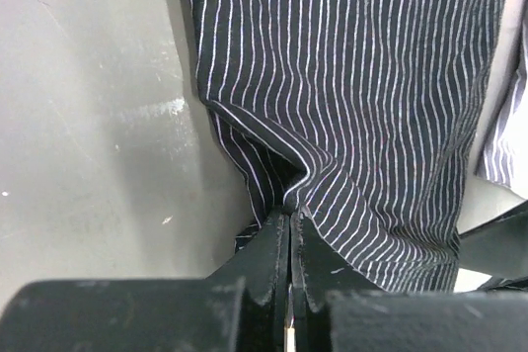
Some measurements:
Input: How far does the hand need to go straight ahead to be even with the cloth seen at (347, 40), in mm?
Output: 71
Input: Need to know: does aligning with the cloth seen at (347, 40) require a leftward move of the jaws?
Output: no
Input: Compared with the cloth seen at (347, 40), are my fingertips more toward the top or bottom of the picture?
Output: bottom
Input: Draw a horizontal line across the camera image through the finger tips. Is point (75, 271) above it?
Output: no
